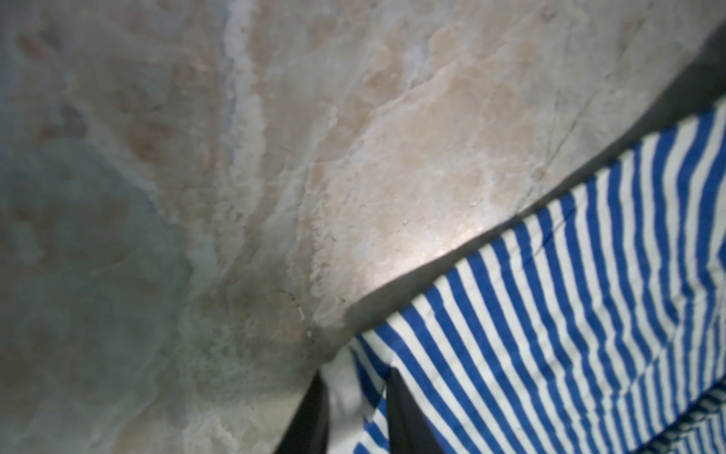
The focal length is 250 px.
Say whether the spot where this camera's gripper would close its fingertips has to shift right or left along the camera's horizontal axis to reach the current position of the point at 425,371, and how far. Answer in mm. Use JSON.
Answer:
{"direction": "right", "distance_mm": 27}

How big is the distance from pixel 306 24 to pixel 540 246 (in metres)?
0.10

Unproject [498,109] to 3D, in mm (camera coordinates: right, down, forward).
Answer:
(45, -37, 83)

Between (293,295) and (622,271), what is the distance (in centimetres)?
13.8

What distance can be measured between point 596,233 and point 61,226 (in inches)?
7.05

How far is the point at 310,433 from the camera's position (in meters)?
0.06

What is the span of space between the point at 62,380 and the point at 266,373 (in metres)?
0.06

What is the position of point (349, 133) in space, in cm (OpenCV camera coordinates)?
(-0.3, -2.7, 7.6)

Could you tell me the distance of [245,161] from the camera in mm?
74

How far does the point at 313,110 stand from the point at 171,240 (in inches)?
2.19

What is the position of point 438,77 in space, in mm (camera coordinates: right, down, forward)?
(24, -43, 76)

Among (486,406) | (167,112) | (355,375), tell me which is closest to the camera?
(167,112)

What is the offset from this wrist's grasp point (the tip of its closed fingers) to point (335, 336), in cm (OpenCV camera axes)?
(-0.8, -1.3, 0.5)

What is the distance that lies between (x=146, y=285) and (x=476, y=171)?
11.3cm

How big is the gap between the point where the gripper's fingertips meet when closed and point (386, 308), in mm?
26

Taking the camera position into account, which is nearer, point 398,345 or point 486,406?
point 398,345

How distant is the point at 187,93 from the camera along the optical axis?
0.216 ft

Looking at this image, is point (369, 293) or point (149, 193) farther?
point (369, 293)

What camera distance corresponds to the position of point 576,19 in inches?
3.08

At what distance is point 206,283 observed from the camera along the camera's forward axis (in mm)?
83

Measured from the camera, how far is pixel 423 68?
0.07 m

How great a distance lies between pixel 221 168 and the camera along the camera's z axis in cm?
7.3

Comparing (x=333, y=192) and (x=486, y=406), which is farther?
(x=486, y=406)

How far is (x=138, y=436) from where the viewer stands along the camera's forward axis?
0.10 meters

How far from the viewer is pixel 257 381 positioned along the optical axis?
0.322 ft

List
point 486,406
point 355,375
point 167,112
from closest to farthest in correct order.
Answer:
1. point 167,112
2. point 355,375
3. point 486,406

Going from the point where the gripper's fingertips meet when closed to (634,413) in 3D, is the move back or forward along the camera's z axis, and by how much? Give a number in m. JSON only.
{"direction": "forward", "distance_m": 0.054}
